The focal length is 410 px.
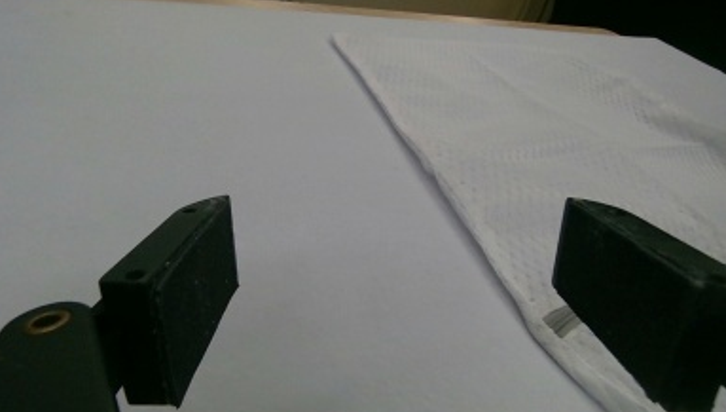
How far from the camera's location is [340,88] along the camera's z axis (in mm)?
328

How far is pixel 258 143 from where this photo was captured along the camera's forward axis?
0.844ft

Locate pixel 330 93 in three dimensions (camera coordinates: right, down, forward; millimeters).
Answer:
(-25, -86, 319)

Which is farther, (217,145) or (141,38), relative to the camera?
(141,38)

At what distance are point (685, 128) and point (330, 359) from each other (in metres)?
0.41

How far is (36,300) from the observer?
0.16 meters

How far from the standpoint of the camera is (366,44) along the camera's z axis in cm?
39.8

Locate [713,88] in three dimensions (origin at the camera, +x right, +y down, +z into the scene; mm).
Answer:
(415, -139, 495)

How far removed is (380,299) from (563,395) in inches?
3.34

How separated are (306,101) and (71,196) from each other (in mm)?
164

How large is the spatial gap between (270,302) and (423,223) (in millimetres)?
98

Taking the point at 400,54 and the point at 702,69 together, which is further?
the point at 702,69

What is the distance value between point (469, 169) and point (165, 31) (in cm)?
28.0

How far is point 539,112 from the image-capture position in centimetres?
35.7

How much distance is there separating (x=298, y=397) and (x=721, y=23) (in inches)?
45.30

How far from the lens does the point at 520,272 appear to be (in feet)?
0.70

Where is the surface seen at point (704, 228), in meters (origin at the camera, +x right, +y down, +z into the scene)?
(0.226, 0.015, 0.274)

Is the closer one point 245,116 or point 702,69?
point 245,116

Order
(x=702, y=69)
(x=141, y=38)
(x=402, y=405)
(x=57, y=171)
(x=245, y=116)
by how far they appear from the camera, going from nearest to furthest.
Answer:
1. (x=402, y=405)
2. (x=57, y=171)
3. (x=245, y=116)
4. (x=141, y=38)
5. (x=702, y=69)

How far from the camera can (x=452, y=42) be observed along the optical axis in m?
0.45

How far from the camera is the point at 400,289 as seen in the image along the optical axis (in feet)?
0.64

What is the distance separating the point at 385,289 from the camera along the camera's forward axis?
0.19m

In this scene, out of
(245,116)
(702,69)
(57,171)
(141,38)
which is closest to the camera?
(57,171)
